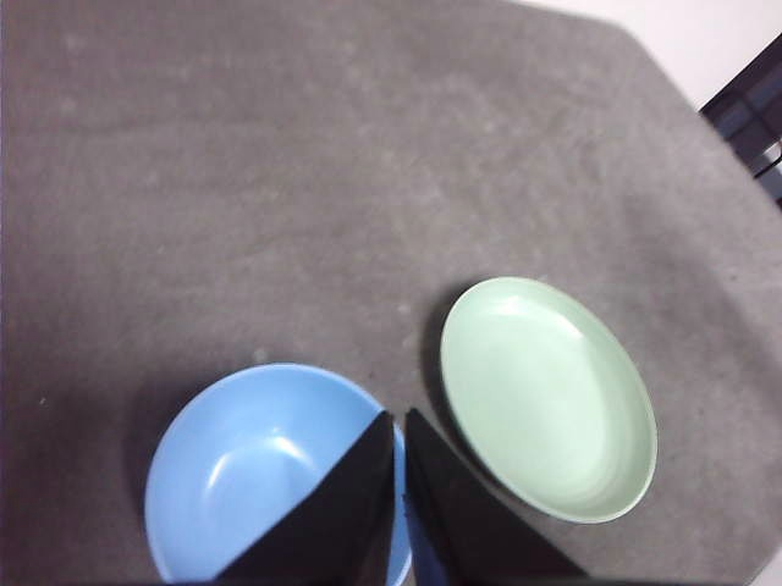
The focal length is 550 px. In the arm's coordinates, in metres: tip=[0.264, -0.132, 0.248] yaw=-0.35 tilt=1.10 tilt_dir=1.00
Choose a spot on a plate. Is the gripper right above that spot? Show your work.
Plate: pixel (546, 396)
Going straight down, the gripper lands: below the picture
Gap right in the picture: about 0.222 m
Gap up in the picture: about 0.171 m
Picture right, in the arm's axes = (cos(yaw), sin(yaw)) = (cos(-0.35), sin(-0.35)) = (0.939, -0.343)
Picture up, in the arm's axes = (-sin(yaw), cos(yaw)) = (0.343, 0.939)
Move = gap right * picture right + gap up * picture up = 0.222 * (0.939, -0.343) + 0.171 * (0.343, 0.939) = (0.267, 0.084) m
Goal = tip + move = (0.264, -0.132) + (0.267, 0.084) = (0.531, -0.048) m
Distance to move = sqrt(0.267^2 + 0.084^2) = 0.280 m
Lined up (within 0.02 m)? 0.280 >= 0.02, so no
